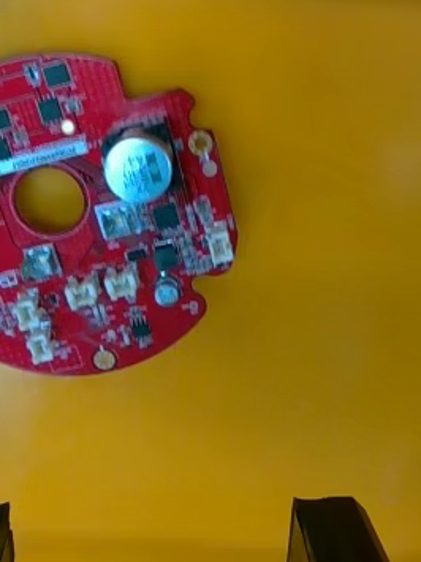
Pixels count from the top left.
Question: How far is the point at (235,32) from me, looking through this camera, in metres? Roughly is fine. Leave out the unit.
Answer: 0.15

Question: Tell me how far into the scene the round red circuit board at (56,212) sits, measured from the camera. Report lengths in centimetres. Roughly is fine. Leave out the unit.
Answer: 16

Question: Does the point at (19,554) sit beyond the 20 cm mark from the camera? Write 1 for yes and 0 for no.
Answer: 1

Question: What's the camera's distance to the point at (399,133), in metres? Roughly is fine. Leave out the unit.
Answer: 0.17

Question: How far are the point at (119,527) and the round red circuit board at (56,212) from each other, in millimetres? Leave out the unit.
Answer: 145

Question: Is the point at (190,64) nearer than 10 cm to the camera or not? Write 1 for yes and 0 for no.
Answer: 0

